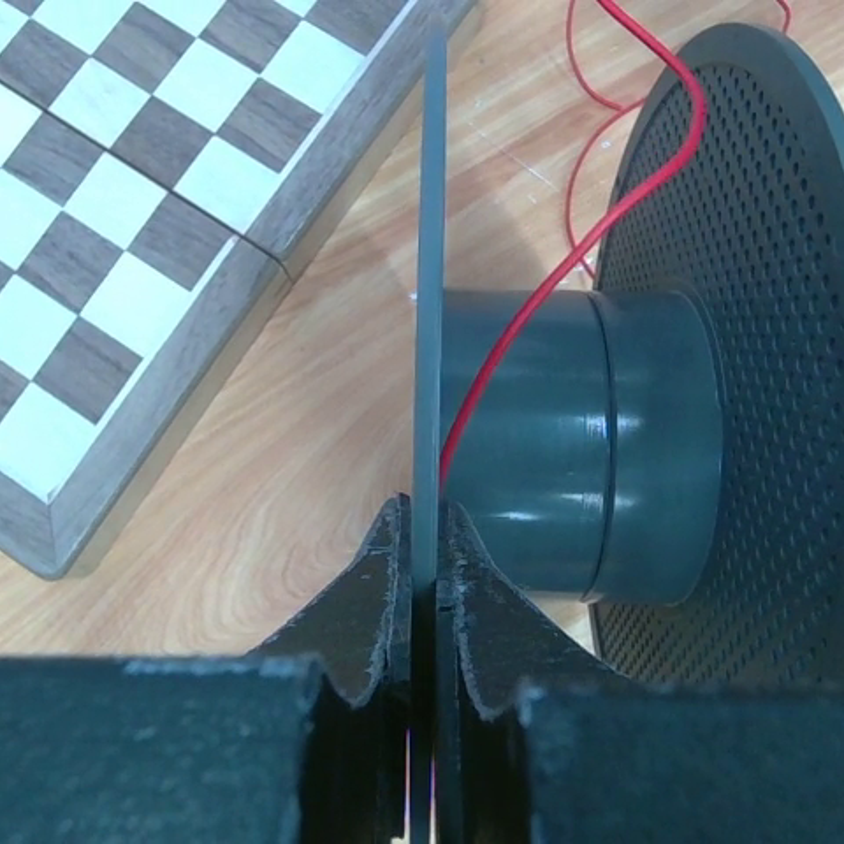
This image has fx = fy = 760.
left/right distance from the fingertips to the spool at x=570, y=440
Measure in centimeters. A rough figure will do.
right 3 centimeters

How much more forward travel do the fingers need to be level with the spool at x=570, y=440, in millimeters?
31 millimeters

